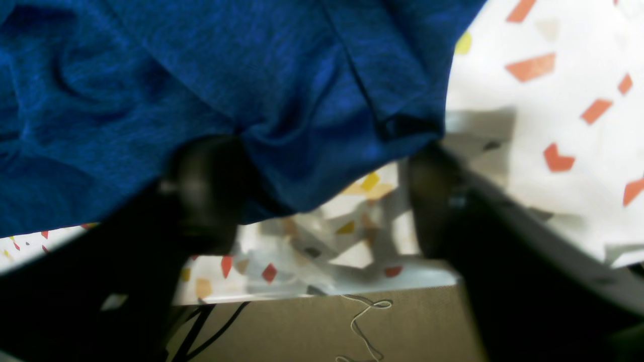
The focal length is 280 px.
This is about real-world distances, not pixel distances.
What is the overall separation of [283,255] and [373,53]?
0.101 m

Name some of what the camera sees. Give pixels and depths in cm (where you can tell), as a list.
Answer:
- t-shirt [201, 76]
- table [554, 100]: 9.1 cm

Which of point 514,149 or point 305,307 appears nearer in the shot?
point 514,149

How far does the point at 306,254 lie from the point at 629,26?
0.140 meters

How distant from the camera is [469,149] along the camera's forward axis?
96 millimetres

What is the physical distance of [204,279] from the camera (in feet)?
0.502

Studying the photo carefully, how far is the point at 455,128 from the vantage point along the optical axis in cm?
9.3

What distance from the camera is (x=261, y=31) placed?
86 millimetres

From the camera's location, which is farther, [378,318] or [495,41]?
[378,318]

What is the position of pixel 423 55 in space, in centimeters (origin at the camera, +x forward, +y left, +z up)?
(8.1, -3.0, 3.7)

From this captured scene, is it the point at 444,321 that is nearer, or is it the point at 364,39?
the point at 364,39

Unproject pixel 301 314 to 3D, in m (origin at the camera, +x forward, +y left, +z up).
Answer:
(1.203, 0.092, -0.584)

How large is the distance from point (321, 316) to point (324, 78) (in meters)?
1.249

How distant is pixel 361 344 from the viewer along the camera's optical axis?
1176mm

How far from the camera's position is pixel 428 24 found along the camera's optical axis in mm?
81

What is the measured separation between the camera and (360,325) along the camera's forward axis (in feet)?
3.746

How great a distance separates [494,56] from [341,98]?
0.174 feet

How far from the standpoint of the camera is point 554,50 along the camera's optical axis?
0.283 ft
